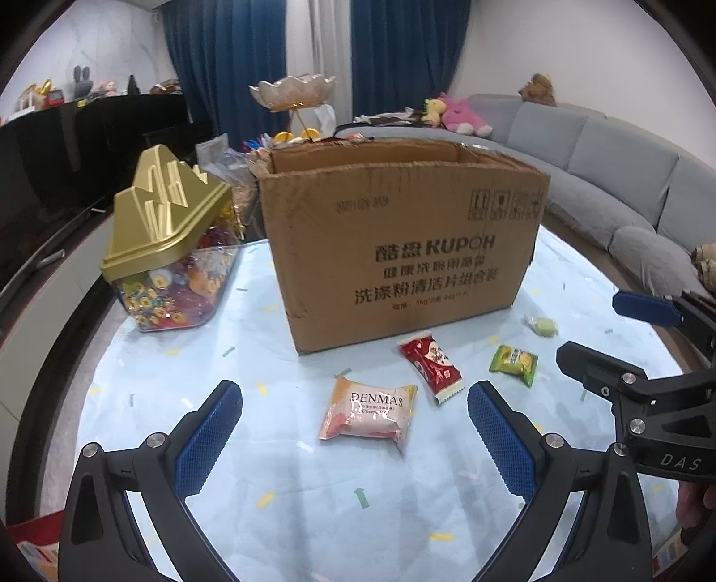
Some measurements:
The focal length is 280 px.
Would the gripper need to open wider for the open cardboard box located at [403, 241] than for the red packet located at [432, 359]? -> Yes.
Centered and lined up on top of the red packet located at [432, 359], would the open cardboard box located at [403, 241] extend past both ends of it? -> Yes.
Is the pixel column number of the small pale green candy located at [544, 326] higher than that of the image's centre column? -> Yes.
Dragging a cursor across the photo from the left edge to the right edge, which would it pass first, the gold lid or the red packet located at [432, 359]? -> The gold lid.
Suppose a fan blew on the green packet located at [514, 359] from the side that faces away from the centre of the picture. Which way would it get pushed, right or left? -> Left.
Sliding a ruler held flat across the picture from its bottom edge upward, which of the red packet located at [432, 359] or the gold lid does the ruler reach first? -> The red packet.
